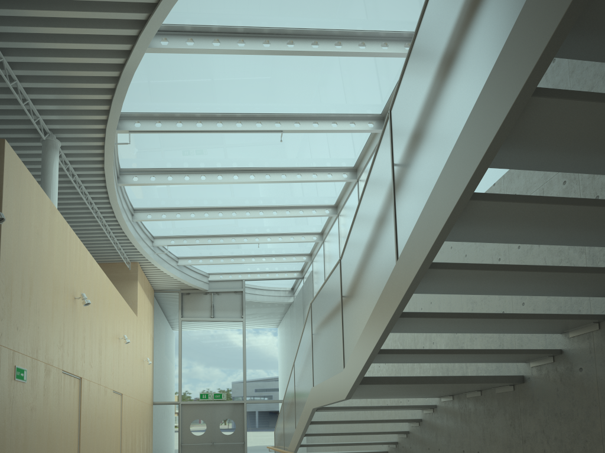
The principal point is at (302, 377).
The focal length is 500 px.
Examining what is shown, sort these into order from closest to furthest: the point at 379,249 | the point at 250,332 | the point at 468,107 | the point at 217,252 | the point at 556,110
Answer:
1. the point at 556,110
2. the point at 468,107
3. the point at 379,249
4. the point at 217,252
5. the point at 250,332

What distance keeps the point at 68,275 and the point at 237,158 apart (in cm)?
381

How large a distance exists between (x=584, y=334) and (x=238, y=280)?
1345 centimetres

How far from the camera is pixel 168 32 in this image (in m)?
5.87

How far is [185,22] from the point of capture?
577 centimetres

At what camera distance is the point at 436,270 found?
9.00 ft

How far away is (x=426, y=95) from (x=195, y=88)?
550 cm

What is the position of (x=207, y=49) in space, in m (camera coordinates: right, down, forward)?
(-1.13, -3.87, 5.93)

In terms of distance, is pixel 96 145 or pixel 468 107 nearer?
pixel 468 107

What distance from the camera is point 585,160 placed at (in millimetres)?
2243

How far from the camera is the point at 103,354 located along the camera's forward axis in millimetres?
8966

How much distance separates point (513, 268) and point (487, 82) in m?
1.11

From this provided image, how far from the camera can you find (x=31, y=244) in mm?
5637

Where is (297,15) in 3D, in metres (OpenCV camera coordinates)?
(-0.06, -4.20, 5.83)

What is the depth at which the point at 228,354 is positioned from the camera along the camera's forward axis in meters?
15.8

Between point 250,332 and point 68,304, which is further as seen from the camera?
point 250,332

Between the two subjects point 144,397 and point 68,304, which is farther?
point 144,397

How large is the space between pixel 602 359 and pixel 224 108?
6443 millimetres

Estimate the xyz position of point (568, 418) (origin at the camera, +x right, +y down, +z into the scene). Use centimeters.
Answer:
(201, 32, 379)

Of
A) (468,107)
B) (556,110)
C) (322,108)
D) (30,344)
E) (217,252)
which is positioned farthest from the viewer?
(217,252)

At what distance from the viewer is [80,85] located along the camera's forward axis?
5960mm

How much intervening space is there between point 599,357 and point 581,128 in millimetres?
1947

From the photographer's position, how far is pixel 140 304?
13.0m
